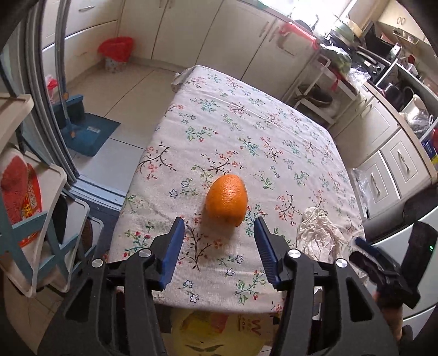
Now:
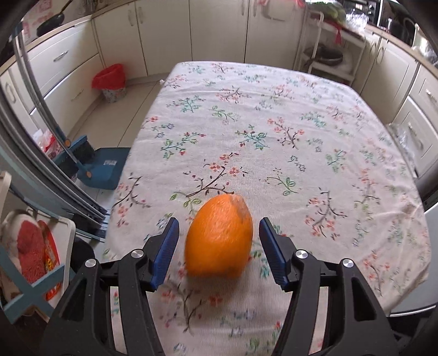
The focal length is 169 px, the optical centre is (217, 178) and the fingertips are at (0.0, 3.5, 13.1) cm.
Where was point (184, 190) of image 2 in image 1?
[201, 166]
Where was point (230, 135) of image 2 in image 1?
[234, 139]
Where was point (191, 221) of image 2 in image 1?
[205, 187]
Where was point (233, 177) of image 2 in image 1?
[234, 167]
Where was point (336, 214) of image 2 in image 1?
[295, 210]
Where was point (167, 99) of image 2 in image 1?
[191, 94]
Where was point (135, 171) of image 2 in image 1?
[164, 141]
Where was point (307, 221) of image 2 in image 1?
[276, 208]
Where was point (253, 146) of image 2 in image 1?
[248, 151]
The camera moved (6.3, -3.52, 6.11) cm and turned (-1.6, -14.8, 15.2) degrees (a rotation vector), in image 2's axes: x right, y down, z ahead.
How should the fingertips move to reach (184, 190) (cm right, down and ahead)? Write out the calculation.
In image 1: (201, 166)
Lens distortion: small
With the camera's turn undone = (201, 166) rotated by (1.6, 14.8, -15.2) degrees = (241, 160)
Parallax in x = 241 - 184 = 57 px
Pixels from centre = 241 - 217 = 24 px
Depth = (focal length · move right - pixels from centre · move ahead) / parallax = (169 · 6.3 - 24 · 6.11) / 57 = (1064.7 - 146.64) / 57 = 918.06 / 57 = 16.1 cm
Right of the camera = (x - centre x) · depth / focal length = (184 - 217) · 16.1 / 169 = -3.1 cm
Down from the camera = (y - centre y) · depth / focal length = (190 - 178) · 16.1 / 169 = 1.1 cm
From the fingertips = (right, down, depth) - fingertips = (-3.1, 1.1, 16.1) - (0.0, 3.5, 13.1) = (-3.1, -2.4, 3.0) cm
Is that point where the fingertips would close? no
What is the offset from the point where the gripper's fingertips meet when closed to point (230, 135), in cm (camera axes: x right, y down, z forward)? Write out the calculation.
In image 1: (234, 139)
Lens distortion: small
With the camera's turn undone = (234, 139) rotated by (1.6, 14.8, -15.2) degrees = (268, 122)
Parallax in x = 268 - 230 = 38 px
Pixels from centre = 268 - 217 = 51 px
Depth = (focal length · move right - pixels from centre · move ahead) / parallax = (169 · 6.3 - 51 · 6.11) / 38 = (1064.7 - 311.61) / 38 = 753.09 / 38 = 19.8 cm
Right of the camera = (x - centre x) · depth / focal length = (230 - 217) · 19.8 / 169 = 1.5 cm
Down from the camera = (y - centre y) · depth / focal length = (135 - 178) · 19.8 / 169 = -5.0 cm
From the fingertips = (right, down, depth) - fingertips = (1.5, -5.0, 19.8) - (0.0, 3.5, 13.1) = (1.5, -8.5, 6.7) cm
Is that point where the fingertips would close? no
